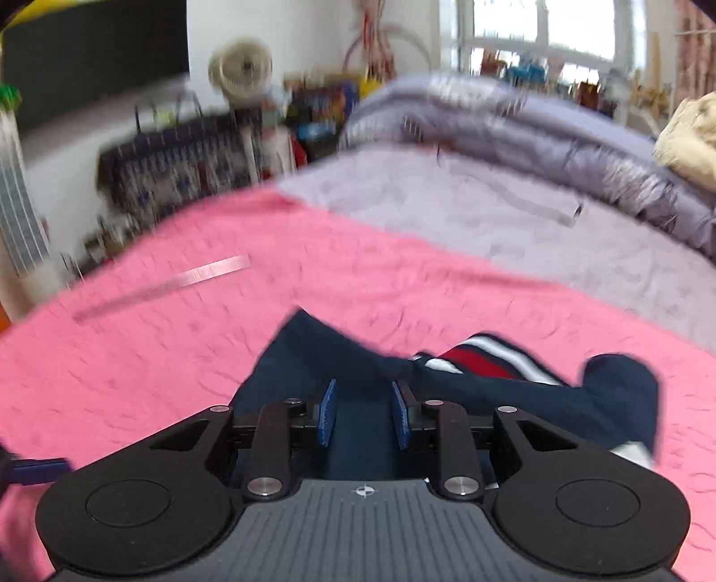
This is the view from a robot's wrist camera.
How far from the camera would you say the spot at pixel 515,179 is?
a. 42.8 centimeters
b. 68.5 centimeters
b
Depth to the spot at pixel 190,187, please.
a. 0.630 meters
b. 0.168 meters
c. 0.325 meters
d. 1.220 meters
d
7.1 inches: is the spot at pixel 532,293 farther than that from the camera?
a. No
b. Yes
b
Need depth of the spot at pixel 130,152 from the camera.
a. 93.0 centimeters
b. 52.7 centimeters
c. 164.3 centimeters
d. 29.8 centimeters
a
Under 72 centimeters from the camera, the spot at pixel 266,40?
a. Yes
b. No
b
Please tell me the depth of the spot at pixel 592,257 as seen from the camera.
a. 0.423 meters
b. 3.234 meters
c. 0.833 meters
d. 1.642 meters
a
